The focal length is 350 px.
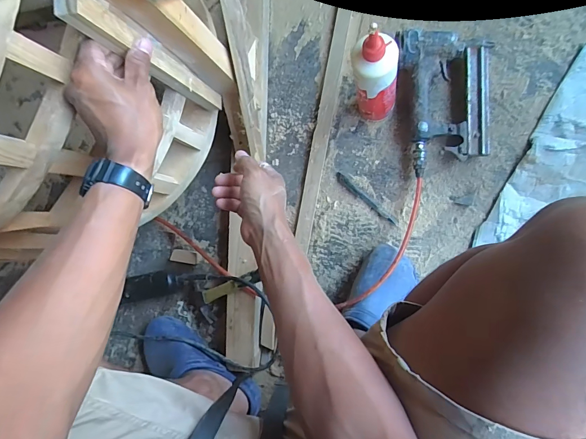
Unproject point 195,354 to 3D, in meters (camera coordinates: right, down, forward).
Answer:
(-0.173, 0.241, 0.632)

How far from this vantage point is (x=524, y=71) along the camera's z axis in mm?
597

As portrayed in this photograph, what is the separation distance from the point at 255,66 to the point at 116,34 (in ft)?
1.102

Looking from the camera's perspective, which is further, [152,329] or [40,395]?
[152,329]

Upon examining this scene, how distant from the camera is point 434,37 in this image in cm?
58.1

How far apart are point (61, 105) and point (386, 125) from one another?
497 mm

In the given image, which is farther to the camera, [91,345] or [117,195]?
[117,195]

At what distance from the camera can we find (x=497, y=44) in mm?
605

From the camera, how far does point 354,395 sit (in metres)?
0.285

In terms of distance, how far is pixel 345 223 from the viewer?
648 millimetres

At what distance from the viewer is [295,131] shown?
679 millimetres

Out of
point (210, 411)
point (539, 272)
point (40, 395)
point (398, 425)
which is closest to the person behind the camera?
point (539, 272)

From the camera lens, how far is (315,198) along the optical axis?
2.157 feet

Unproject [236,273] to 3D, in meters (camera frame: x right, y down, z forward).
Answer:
(-0.101, 0.098, 0.643)

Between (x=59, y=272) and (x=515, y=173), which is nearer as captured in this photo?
(x=59, y=272)

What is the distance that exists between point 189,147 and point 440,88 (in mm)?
454

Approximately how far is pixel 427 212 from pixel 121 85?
19.78 inches

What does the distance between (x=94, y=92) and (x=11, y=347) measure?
0.220m

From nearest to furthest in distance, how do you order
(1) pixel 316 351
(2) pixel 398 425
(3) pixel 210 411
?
(2) pixel 398 425
(1) pixel 316 351
(3) pixel 210 411

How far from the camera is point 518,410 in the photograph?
224mm

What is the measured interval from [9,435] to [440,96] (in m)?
0.695

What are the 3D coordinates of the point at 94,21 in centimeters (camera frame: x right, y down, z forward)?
(-17.8, -17.9, 32.2)

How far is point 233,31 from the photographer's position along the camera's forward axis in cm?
49.6
